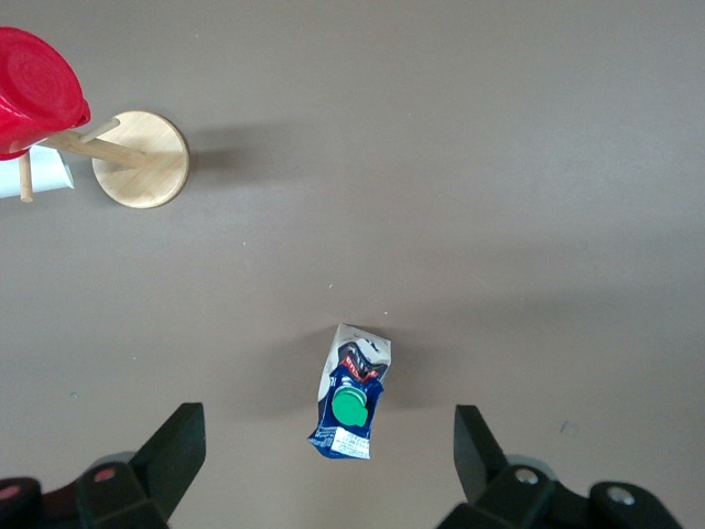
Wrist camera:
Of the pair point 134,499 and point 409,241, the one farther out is point 409,241.
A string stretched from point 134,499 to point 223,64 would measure 0.57 m.
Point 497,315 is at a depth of 0.58 m.
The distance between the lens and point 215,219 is 0.58 m.
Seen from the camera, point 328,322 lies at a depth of 0.59 m.
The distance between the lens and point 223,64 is 0.55 m.
